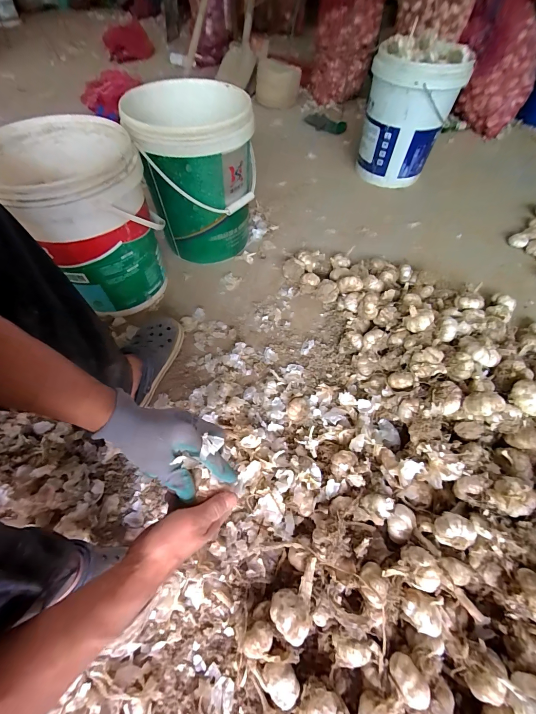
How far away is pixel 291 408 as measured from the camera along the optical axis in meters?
0.612

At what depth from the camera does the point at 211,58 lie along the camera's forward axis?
61.29 inches

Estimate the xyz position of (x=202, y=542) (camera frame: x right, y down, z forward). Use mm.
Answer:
(-72, 205, 327)

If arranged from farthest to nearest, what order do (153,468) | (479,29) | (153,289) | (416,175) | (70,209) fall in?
1. (479,29)
2. (416,175)
3. (153,289)
4. (70,209)
5. (153,468)

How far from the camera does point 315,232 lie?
3.287ft

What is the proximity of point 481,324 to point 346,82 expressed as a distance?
5.194 ft

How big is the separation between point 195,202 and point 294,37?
1.835m

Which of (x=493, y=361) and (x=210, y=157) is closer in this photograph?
(x=493, y=361)

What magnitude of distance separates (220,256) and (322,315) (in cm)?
35.9

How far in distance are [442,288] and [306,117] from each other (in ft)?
4.043

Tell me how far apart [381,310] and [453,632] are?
0.571 meters

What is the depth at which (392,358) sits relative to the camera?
0.643 meters

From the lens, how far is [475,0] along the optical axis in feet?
4.128

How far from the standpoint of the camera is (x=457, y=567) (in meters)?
0.449

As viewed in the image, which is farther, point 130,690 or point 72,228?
point 72,228

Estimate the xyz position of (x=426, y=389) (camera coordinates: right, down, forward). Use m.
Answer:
(0.318, 0.065, 0.595)

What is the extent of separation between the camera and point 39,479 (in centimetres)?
53.4

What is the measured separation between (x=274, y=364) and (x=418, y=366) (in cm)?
30.9

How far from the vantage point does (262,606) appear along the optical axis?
0.454 meters

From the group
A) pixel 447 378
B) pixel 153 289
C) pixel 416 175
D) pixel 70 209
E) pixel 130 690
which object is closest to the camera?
pixel 130 690

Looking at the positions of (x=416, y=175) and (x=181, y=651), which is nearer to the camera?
(x=181, y=651)

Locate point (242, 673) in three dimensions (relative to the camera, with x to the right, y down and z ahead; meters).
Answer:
(-0.037, 0.452, 0.423)

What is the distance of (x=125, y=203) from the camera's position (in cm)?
58.2
